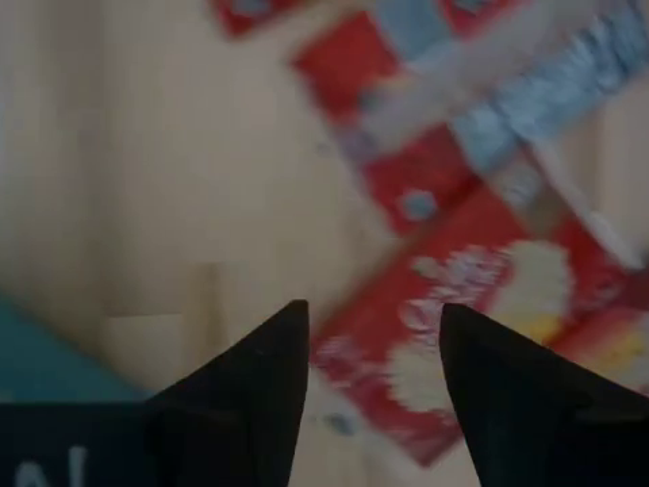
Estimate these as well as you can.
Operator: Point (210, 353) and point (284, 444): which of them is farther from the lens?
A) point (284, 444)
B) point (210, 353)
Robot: B) point (210, 353)
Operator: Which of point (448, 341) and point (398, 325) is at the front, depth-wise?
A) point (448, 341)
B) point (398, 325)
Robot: A) point (448, 341)
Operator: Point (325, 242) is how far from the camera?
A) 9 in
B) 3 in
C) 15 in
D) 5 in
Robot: A) 9 in
